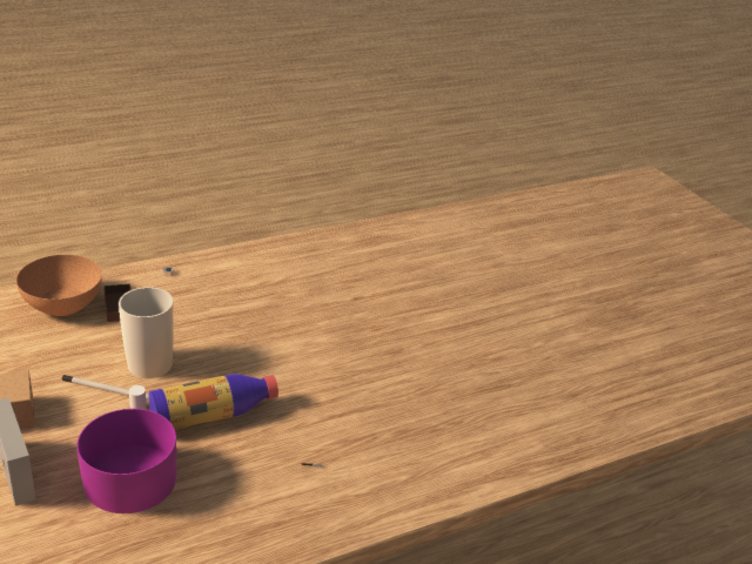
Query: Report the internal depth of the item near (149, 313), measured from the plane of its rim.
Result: ~4.1 inches
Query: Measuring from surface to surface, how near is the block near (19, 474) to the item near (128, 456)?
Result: ~2.0 inches
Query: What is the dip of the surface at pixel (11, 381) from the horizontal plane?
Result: ~0°
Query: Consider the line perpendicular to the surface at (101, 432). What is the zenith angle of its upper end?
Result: ~89°
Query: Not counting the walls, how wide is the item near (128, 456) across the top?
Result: ~4.3 inches
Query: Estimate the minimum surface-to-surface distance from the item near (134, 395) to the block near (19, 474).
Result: ~5.7 inches
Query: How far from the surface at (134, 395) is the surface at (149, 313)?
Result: ~5.4 inches
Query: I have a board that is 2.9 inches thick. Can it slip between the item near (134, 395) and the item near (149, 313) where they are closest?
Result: no
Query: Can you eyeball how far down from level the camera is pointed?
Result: ~33°
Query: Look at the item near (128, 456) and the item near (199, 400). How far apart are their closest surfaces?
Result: ~0.6 inches
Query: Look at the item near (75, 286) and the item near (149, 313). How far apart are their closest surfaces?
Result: ~4.2 inches
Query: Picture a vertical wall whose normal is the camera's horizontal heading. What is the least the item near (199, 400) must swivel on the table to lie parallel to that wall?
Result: ~24°
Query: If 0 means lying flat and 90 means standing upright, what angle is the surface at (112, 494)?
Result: ~88°
